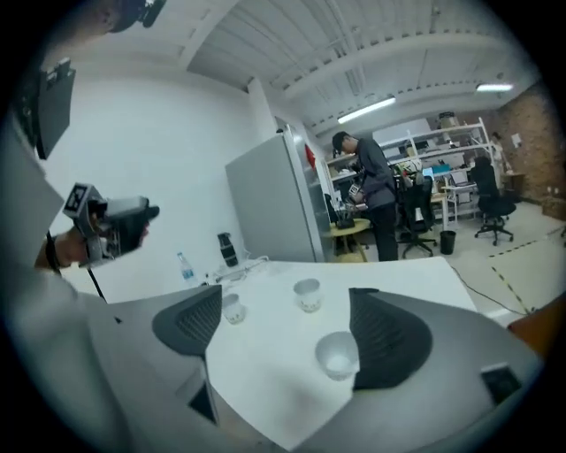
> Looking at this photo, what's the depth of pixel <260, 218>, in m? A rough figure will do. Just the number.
0.87
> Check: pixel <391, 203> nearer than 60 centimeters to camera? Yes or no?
no
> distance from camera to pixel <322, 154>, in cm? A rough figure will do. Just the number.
333
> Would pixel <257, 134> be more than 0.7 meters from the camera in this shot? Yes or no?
yes
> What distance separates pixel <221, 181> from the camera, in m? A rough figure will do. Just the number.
0.99
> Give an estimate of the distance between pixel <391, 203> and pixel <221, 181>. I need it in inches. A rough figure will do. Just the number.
55
